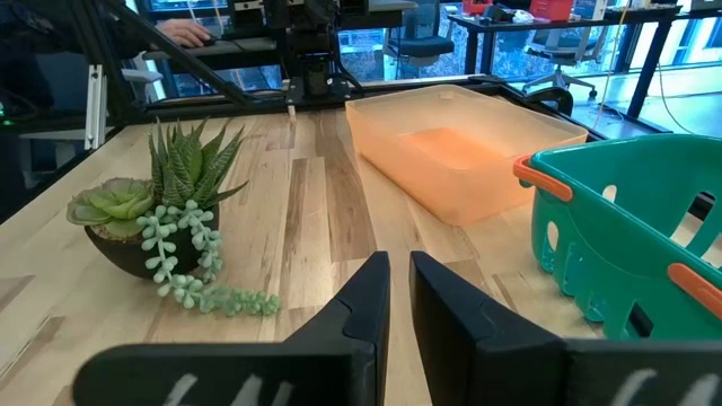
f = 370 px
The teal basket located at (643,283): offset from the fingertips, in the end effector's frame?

right 5.2 inches, down 2.0 inches, forward 2.6 inches

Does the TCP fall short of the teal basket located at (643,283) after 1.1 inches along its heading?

yes

